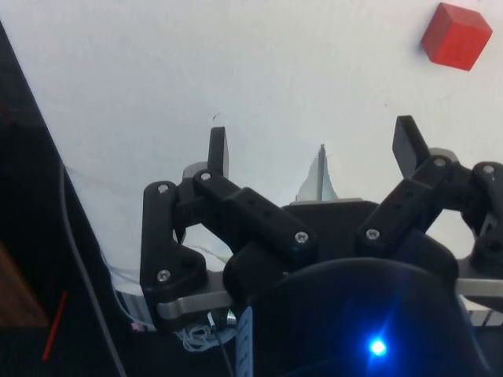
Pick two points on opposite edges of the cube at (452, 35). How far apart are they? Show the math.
True span ≈ 6.8 cm
Edge pixels: (428, 24), (482, 50)
Span in the image = sqrt((482 - 428)^2 + (50 - 24)^2) = 60 px
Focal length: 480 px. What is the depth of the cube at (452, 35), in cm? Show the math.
Distance = focal length * true span / span in the image = 480 * 6.8 / 60 = 54.4 cm
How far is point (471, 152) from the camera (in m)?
0.687
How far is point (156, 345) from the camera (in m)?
1.053
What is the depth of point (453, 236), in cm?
81.8
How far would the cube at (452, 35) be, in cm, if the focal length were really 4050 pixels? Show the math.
Distance = focal length * true span / span in the image = 4050 * 6.8 / 60 = 459.0 cm
